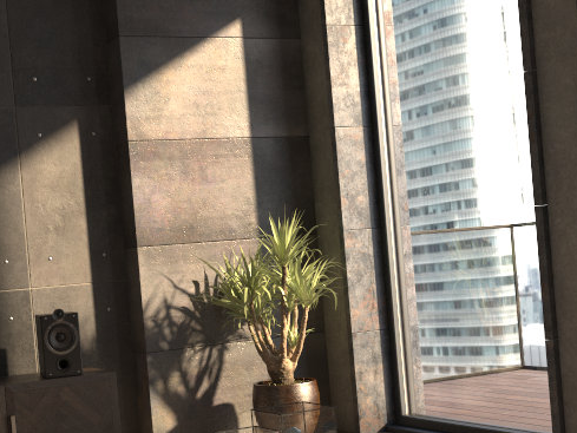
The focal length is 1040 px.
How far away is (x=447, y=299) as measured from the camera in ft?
19.2

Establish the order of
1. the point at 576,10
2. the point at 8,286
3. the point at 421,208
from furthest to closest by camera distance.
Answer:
the point at 421,208 → the point at 8,286 → the point at 576,10

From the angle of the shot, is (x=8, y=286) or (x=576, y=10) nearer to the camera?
(x=576, y=10)

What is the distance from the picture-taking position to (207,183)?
20.0 feet

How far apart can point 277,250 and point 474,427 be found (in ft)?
4.63

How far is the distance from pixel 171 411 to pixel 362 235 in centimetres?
152

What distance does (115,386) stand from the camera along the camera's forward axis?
5356 mm

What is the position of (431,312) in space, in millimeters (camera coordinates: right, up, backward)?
(796, -542, -5970)

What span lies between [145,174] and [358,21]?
156 centimetres

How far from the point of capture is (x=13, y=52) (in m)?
5.76

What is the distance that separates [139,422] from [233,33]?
236cm

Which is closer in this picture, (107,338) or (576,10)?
(576,10)

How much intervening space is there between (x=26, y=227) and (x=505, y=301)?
2.60 meters

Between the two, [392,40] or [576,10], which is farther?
[392,40]

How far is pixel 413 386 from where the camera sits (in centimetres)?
614

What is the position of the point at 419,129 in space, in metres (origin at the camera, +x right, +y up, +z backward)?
(0.72, 0.48, -5.99)

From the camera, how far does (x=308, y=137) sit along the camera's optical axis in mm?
6473

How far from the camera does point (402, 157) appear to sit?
6.13m

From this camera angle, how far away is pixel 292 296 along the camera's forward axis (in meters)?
5.93

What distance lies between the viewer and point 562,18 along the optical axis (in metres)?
4.69

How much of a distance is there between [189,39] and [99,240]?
128cm

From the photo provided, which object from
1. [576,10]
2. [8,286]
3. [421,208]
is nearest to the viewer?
[576,10]

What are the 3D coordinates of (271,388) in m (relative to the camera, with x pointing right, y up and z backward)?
(-0.09, -0.94, -5.68)
